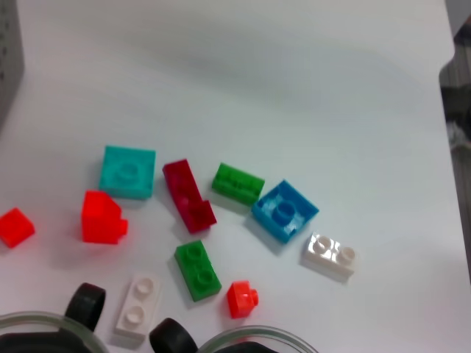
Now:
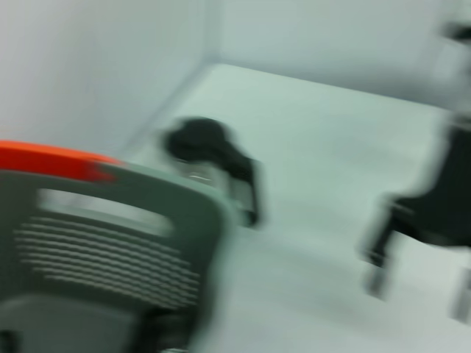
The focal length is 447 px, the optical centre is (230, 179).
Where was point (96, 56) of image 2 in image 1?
out of view
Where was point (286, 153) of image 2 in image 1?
out of view
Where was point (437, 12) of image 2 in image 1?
out of view
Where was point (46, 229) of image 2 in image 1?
out of view
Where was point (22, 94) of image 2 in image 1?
out of view
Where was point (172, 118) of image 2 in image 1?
out of view
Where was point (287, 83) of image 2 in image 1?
out of view
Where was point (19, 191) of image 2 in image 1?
out of view
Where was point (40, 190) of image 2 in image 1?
out of view
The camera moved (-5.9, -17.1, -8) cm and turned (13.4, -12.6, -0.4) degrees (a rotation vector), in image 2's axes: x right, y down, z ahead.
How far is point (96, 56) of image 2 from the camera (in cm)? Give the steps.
In image 1: out of view, so can't triangulate
Estimated depth ≈ 51.0 cm
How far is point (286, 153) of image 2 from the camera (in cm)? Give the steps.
In image 1: out of view, so can't triangulate
Estimated depth ≈ 66.6 cm
